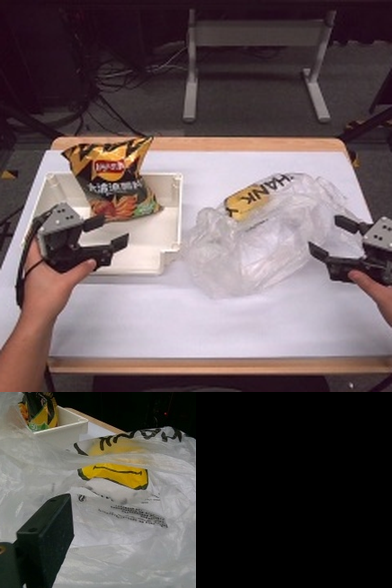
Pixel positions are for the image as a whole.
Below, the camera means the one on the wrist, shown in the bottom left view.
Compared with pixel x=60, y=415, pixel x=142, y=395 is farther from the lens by 116.3 cm.
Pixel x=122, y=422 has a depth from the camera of 180.8 cm.
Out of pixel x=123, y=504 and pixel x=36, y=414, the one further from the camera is pixel x=36, y=414.
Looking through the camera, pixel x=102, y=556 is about 22.3 cm away.
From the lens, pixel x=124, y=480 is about 25.4 cm away.
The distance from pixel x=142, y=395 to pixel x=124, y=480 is 157.7 cm.
